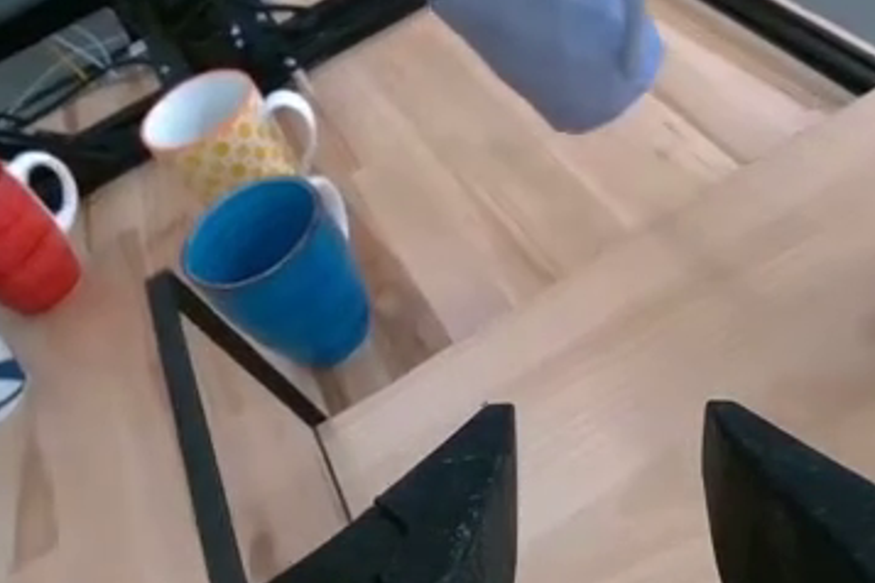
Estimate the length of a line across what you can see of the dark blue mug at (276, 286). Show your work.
Actual size ≈ 10.9 cm
Edge pixels: (251, 185), (295, 358)
Size in the image = √((295 - 251)² + (358 - 185)²) = 179 px
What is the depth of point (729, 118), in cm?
55.8
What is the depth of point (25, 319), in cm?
62.8
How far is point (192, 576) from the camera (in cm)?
44.5
